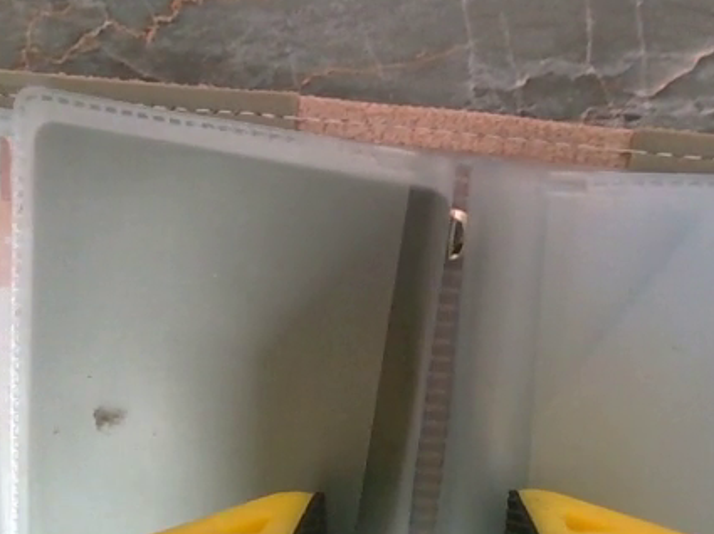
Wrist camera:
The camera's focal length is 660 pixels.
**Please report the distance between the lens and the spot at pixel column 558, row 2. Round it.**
3 inches

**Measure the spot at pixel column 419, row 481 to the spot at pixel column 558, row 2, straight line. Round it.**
3 inches

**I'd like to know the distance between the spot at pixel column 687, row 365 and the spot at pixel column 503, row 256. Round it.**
1 inch

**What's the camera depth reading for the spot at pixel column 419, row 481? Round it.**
4 inches

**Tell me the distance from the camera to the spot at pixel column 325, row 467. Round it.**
4 inches

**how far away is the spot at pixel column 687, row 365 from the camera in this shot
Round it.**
3 inches

